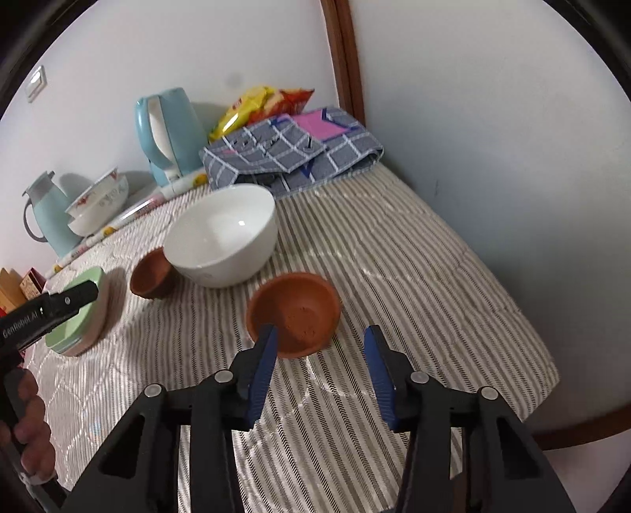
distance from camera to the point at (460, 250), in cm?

I'd estimate 23.1 centimetres.

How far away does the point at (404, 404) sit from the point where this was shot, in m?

Somewhere near 0.067 metres.

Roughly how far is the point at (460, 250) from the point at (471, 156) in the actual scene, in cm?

They're about 18.4 centimetres apart.

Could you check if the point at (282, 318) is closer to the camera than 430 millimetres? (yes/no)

yes

